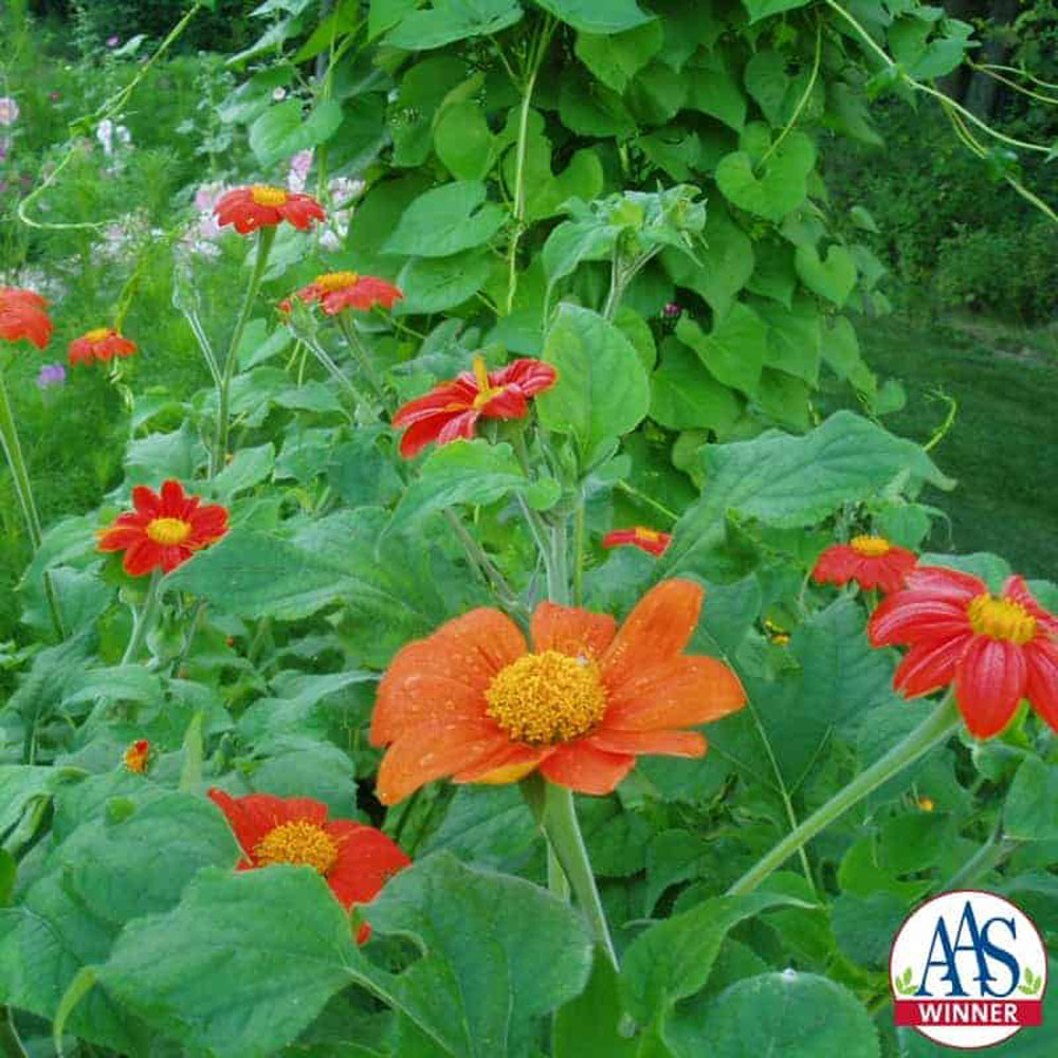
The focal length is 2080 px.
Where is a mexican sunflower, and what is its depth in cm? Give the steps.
Pixel: (548, 697)
Endpoints: (374, 726), (726, 666)
Apparent size = sqrt((726 - 374)^2 + (726 - 666)^2) = 357 px
True size: about 7.6 cm
Distance from the camera = focal length * true size / apparent size = 2080 * 7.6 / 357 = 44.3 cm
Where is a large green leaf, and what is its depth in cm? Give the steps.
Pixel: (797, 479)
Endpoints: (678, 522), (917, 445)
Apparent size = sqrt((917 - 678)^2 + (522 - 445)^2) = 251 px
True size: about 6.3 cm
Distance from the camera = focal length * true size / apparent size = 2080 * 6.3 / 251 = 52.2 cm
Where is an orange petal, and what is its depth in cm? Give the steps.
Pixel: (444, 673)
Endpoints: (370, 733), (513, 622)
Apparent size = sqrt((513 - 370)^2 + (733 - 622)^2) = 181 px
True size: about 4.0 cm
Distance from the camera = focal length * true size / apparent size = 2080 * 4.0 / 181 = 46.0 cm
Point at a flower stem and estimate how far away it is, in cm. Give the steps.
Pixel: (235, 346)
Endpoints: (210, 475), (269, 225)
Apparent size = sqrt((269 - 210)^2 + (475 - 225)^2) = 257 px
True size: about 11.2 cm
Distance from the camera = focal length * true size / apparent size = 2080 * 11.2 / 257 = 90.6 cm
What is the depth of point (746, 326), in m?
1.121
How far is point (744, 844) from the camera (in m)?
0.542
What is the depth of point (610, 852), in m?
0.537
